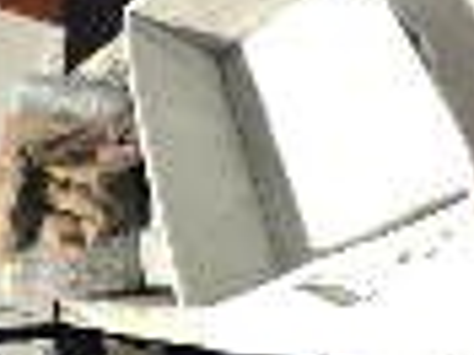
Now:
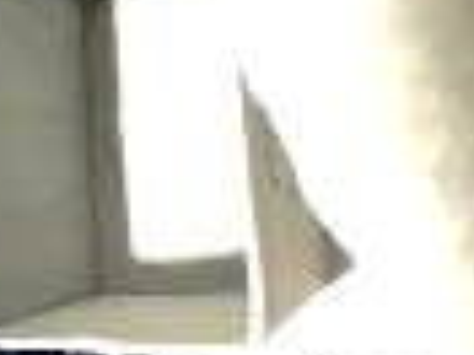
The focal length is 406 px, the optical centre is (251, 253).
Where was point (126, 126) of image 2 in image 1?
[281, 143]
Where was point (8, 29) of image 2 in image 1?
[167, 77]
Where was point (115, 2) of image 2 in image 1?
[243, 51]
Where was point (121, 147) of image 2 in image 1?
[280, 162]
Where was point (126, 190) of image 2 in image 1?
[293, 196]
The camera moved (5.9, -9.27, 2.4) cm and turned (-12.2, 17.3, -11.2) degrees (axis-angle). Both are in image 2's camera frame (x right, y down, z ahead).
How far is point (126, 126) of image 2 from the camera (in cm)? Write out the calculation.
Same point in image 1: (281, 143)
Lens distortion: too large to triangulate
Depth ≈ 37.7 cm
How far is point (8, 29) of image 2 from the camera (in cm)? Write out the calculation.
Same point in image 1: (167, 77)
Lens distortion: too large to triangulate
Depth ≈ 29.1 cm
